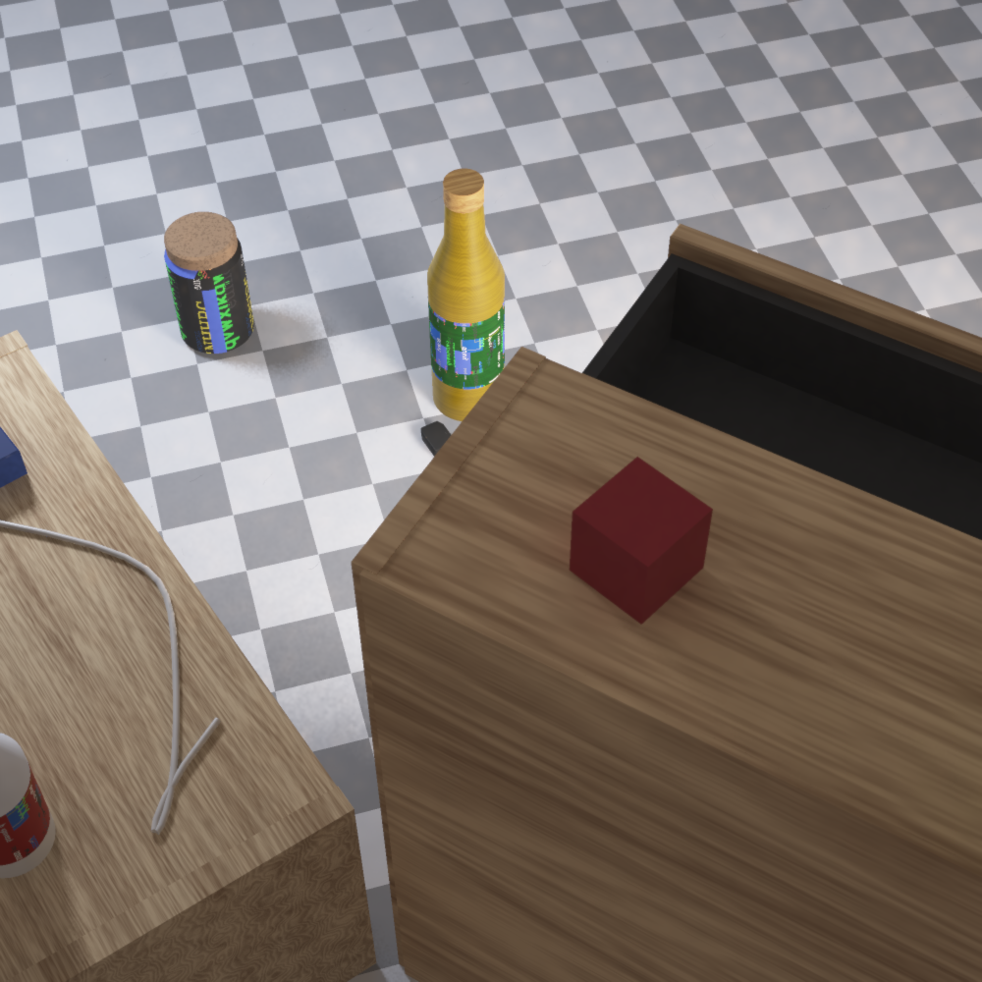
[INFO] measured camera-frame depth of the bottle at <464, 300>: 1.26 m.
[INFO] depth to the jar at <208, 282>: 1.35 m.
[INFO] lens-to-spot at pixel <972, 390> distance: 0.85 m.
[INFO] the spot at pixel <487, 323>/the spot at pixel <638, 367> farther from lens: The spot at pixel <487, 323>.
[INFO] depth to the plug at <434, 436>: 1.35 m.
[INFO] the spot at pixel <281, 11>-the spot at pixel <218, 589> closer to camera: The spot at pixel <218, 589>.
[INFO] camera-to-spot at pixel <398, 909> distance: 1.00 m.
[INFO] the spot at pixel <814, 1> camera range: 1.73 m.
